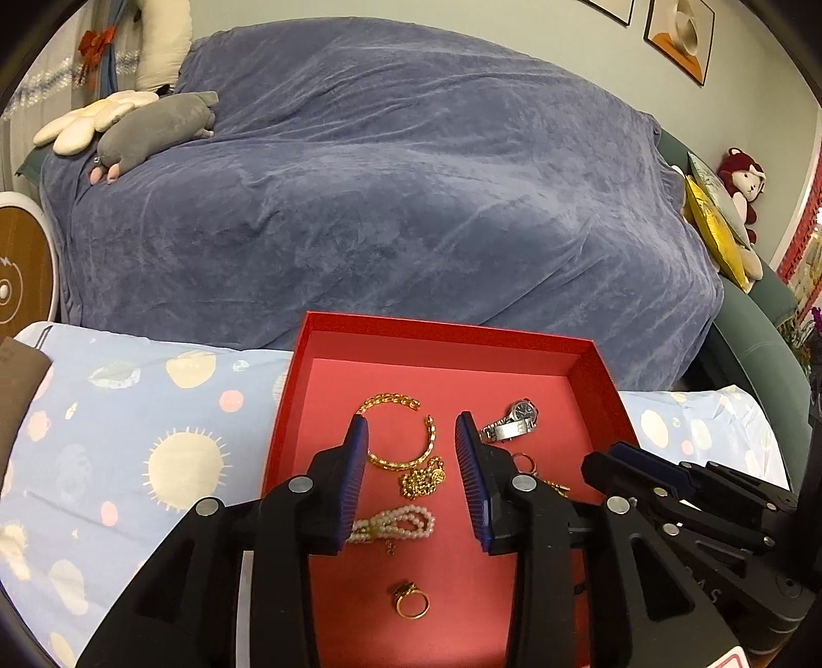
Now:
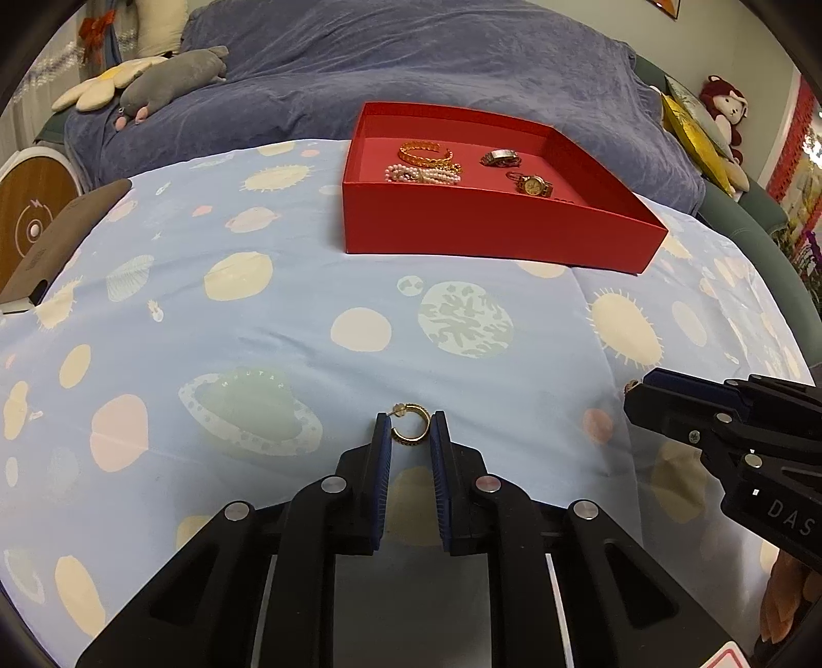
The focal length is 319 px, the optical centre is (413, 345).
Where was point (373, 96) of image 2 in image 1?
[360, 198]
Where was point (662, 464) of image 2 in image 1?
out of view
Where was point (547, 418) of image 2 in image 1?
out of view
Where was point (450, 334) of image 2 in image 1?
out of view
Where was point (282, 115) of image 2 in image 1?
[252, 209]
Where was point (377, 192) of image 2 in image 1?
out of view
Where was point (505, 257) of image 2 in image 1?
out of view
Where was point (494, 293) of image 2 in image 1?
out of view
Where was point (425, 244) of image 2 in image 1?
out of view
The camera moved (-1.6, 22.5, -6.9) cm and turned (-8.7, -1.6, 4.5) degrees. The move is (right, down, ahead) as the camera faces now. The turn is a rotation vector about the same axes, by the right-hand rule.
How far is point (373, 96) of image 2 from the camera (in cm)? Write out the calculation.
Match in image 1: (360, 198)
Lens distortion: too large to triangulate
Depth ~ 57.5 cm
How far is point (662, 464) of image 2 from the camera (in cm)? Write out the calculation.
Match in image 1: out of view, so can't triangulate
Depth ~ 12.4 cm
